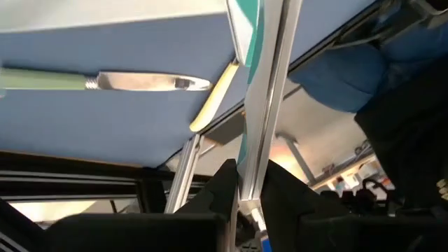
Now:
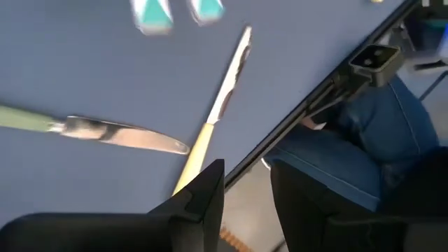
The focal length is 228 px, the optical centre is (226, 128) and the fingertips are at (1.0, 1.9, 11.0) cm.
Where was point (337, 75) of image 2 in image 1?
[386, 2]
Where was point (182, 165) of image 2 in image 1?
[204, 100]
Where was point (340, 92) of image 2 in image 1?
[381, 26]
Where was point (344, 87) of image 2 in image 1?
[388, 21]
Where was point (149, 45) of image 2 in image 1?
out of view
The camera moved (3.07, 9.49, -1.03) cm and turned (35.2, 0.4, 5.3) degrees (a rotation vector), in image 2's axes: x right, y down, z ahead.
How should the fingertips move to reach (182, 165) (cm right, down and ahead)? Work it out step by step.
Same point in image 1: (204, 100)
Lens distortion: small
Corrected for the turn = (204, 100) rotated by (-35.2, -0.4, -5.3) degrees = (204, 253)
Shift in y = 253 - 165 = 88 px
Pixels from centre = 253 - 128 = 125 px
Depth = (focal length * move down - pixels from centre * move ahead) / shift = (228 * 9.49 - 125 * (-1.03)) / 88 = (2163.72 - (-128.75)) / 88 = 2292.47 / 88 = 26.1 cm
Right of the camera = (x - centre x) * depth / focal length = (182 - 226) * 26.1 / 228 = -5.0 cm
Down from the camera = (y - centre y) * depth / focal length = (165 - 128) * 26.1 / 228 = 4.2 cm
From the fingertips = (right, down, depth) - fingertips = (-5.0, 4.2, 26.1) - (1.0, 1.9, 11.0) = (-6.0, 2.3, 15.1) cm
Between the fingers? no
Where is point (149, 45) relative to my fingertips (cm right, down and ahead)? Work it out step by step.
Same point in image 1: out of view, so can't triangulate
Depth by eye ≈ 19.8 cm
Right of the camera = (x - centre x) * depth / focal length = (149 - 226) * 19.8 / 228 = -6.7 cm
Down from the camera = (y - centre y) * depth / focal length = (45 - 128) * 19.8 / 228 = -7.2 cm
From the fingertips = (right, down, depth) - fingertips = (-6.7, -7.2, 19.8) - (1.0, 1.9, 11.0) = (-7.7, -9.1, 8.8) cm
Between the fingers? no
